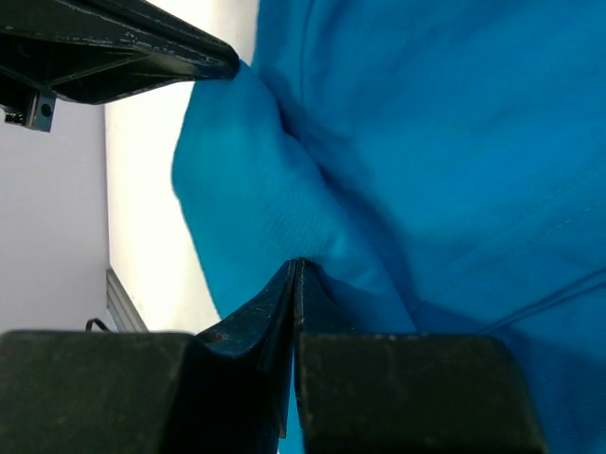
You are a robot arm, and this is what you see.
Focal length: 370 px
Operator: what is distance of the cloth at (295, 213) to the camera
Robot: The camera is 14.5 centimeters from the cloth at (295, 213).
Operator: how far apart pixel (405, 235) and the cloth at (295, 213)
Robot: 4.3 centimeters or so.
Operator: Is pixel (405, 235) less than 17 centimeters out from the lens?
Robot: yes
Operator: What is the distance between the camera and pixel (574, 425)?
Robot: Looks like 9.5 centimeters.
